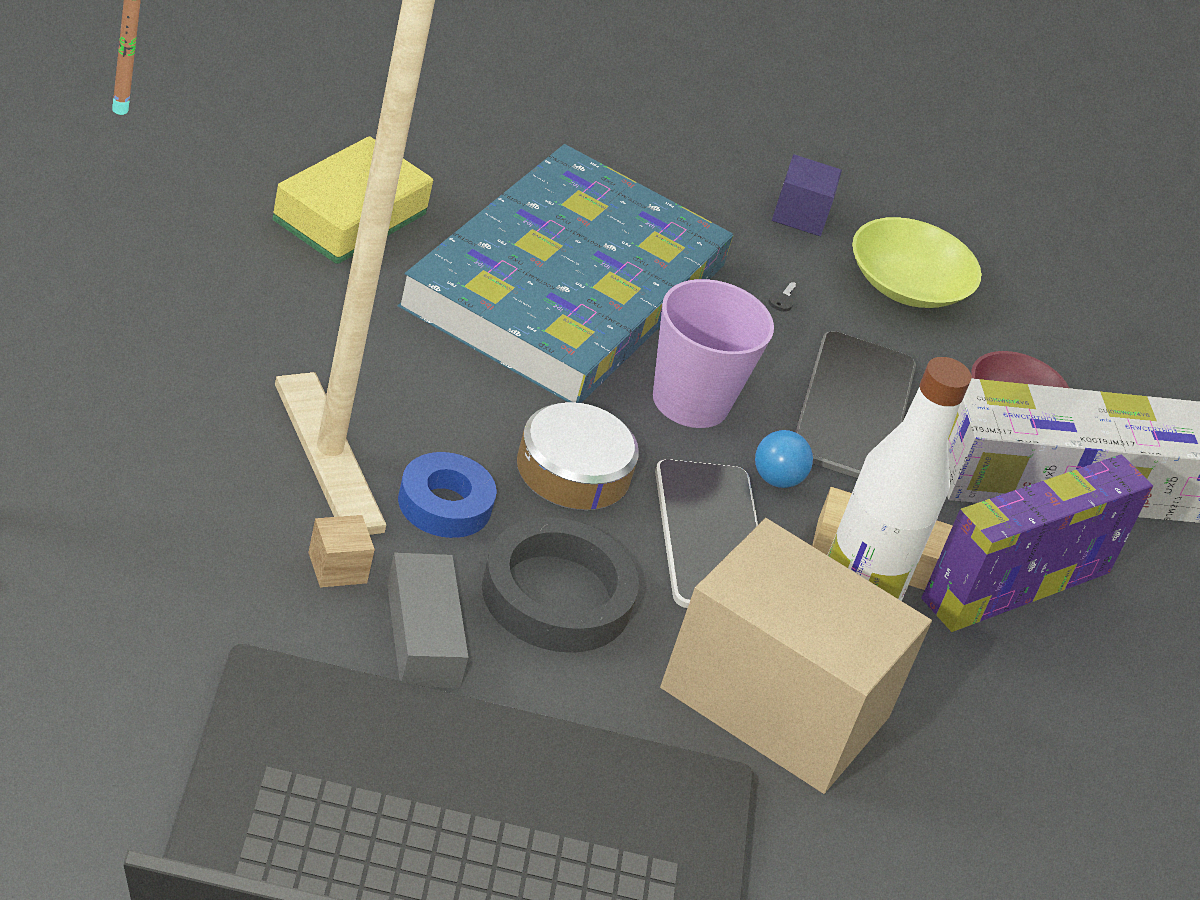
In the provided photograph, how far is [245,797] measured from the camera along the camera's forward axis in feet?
4.99

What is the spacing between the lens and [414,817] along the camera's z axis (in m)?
1.54

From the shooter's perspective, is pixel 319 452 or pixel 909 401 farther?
pixel 909 401

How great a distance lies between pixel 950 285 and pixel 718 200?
20.9 cm

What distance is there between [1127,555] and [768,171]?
0.49 meters

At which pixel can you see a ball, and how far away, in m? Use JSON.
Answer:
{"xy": [784, 459], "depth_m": 1.828}

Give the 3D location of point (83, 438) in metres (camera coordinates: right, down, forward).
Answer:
(-0.361, -0.008, 1.735)

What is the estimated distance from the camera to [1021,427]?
1866 mm

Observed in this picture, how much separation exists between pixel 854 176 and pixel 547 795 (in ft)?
2.64

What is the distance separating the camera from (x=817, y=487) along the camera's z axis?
1.87m

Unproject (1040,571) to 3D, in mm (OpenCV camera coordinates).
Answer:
(318, 88, 1796)

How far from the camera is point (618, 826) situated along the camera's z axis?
61.71 inches

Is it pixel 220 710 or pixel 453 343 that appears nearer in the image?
pixel 220 710

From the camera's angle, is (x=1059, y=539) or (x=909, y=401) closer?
(x=1059, y=539)

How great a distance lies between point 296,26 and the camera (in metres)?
2.17

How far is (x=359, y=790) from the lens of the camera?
1.54 m

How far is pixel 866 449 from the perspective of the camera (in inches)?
74.76

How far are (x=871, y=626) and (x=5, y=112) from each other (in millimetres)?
841
